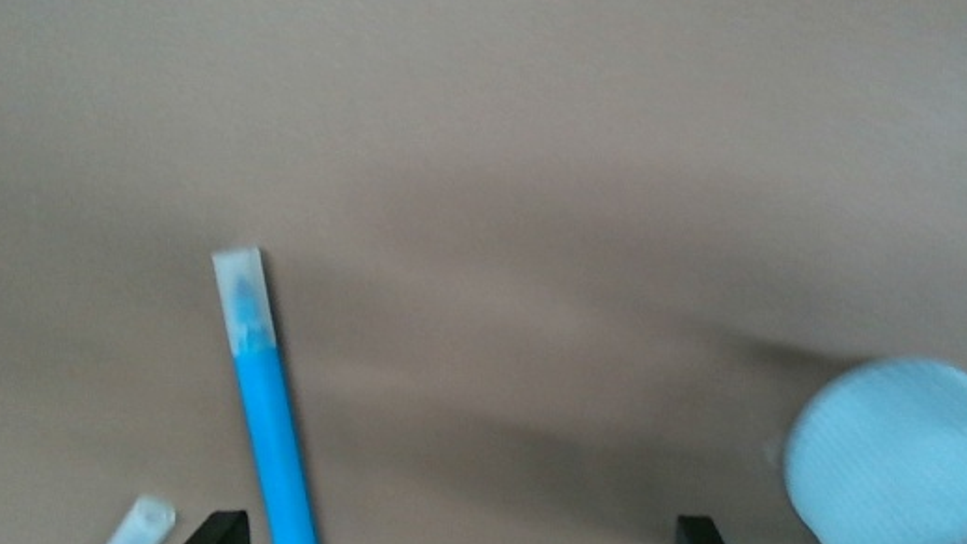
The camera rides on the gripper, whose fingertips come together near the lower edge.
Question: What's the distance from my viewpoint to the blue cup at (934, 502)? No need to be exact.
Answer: ~191 mm

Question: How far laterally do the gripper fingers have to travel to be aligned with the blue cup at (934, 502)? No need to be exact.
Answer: 122 mm right

